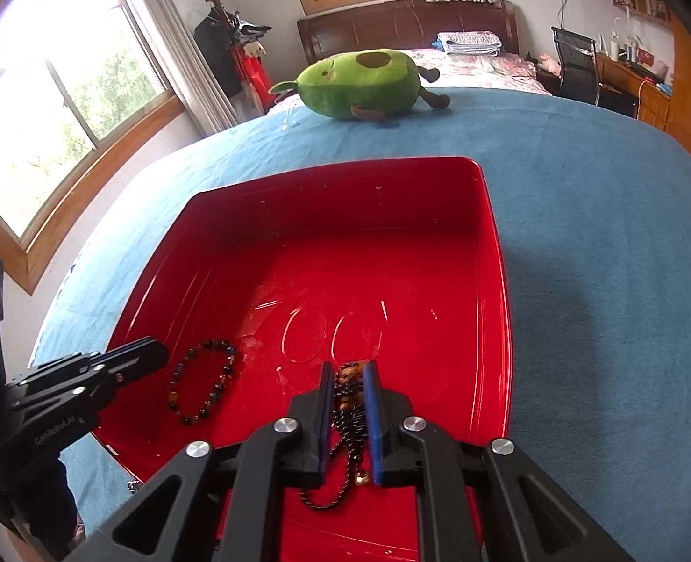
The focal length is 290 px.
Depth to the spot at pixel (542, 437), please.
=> About 0.113 m
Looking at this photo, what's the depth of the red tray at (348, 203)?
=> About 0.213 m
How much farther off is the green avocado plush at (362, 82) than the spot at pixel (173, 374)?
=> About 0.113 m
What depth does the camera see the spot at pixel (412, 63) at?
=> About 0.322 m
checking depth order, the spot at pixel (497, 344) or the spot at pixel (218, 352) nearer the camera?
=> The spot at pixel (497, 344)
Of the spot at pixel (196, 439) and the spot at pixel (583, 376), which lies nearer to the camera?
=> The spot at pixel (583, 376)
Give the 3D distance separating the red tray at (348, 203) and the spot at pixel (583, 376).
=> About 0.203 m
